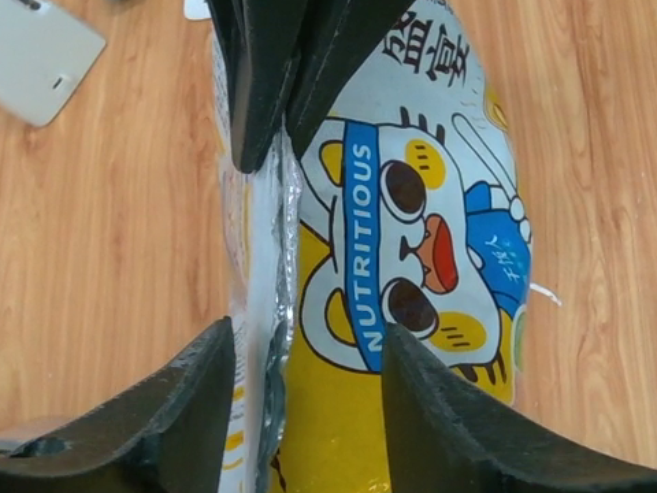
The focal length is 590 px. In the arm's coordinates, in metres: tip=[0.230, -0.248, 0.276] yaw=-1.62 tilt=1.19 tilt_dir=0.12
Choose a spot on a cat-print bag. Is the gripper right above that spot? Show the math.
Cat-print bag: at (412, 259)
Going straight down, the gripper lands at: (307, 334)
Error right in the picture ~ 0.009 m
Error up in the picture ~ 0.042 m
Picture right, in the arm's axes = (cos(yaw), sin(yaw)) = (cos(-1.62), sin(-1.62)) = (-0.049, -0.999)
Picture up, in the arm's axes = (-sin(yaw), cos(yaw)) = (0.999, -0.049)
Move = error right * picture right + error up * picture up = 0.009 * (-0.049, -0.999) + 0.042 * (0.999, -0.049) = (0.042, -0.011) m
Target = tip + move = (0.230, -0.248) + (0.042, -0.011) = (0.272, -0.259) m
Length of the move = sqrt(0.042**2 + (-0.011)**2) = 0.043 m
Lined up (within 0.02 m)? 0.043 >= 0.02, so no
